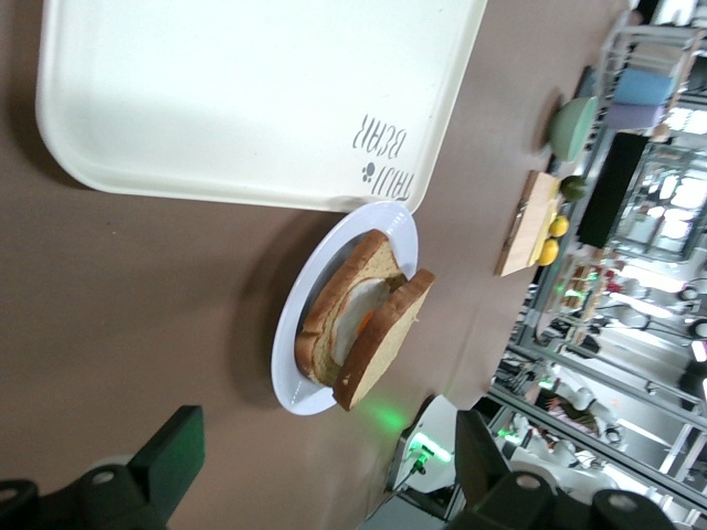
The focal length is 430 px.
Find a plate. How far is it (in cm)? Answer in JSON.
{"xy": [305, 398], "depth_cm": 39.7}
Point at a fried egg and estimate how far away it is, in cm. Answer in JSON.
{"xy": [367, 297], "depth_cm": 39.4}
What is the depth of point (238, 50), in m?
0.24
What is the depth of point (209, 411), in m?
0.34
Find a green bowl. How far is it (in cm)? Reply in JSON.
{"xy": [570, 126], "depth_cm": 83.6}
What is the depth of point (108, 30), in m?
0.19
